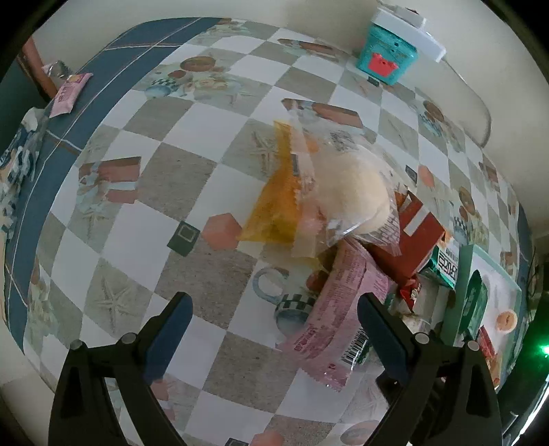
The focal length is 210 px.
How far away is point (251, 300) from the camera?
6.00 inches

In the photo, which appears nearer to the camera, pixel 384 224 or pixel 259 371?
pixel 384 224

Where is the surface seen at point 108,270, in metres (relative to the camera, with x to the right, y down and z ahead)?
(-0.142, 0.030, 0.139)

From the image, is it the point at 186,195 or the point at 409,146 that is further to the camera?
the point at 409,146

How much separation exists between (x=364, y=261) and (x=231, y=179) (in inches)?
4.85

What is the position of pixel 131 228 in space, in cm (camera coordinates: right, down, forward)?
(-12.0, -0.6, 15.0)

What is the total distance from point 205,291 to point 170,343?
72mm

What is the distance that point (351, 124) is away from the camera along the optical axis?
0.199m

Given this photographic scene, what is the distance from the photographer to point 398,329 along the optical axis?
0.239 feet

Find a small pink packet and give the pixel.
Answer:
[70, 92]

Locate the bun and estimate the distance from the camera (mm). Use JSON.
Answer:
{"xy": [347, 191], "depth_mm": 96}

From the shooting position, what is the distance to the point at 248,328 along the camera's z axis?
148 millimetres

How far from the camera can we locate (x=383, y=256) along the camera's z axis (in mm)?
149

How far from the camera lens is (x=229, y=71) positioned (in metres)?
0.197

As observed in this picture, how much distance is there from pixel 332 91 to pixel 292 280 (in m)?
0.226

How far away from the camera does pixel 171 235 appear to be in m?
0.154

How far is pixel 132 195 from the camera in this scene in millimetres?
155

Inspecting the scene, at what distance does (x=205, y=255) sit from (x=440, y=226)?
193mm

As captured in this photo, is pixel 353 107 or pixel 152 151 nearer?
pixel 152 151
